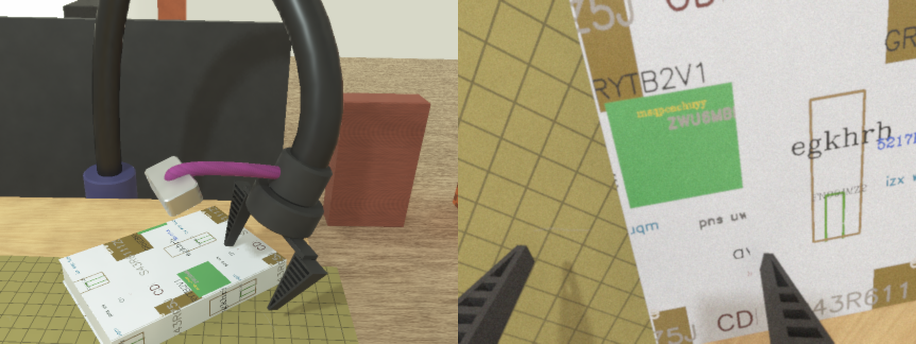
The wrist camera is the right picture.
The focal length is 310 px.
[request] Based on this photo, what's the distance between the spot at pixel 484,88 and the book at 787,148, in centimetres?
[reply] 13.9
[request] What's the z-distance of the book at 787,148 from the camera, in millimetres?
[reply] 129
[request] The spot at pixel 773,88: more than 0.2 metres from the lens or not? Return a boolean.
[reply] False
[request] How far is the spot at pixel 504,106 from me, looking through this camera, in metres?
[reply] 0.147
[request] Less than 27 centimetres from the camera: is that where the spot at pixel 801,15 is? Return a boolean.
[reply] True
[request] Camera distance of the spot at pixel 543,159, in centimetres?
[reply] 15.6
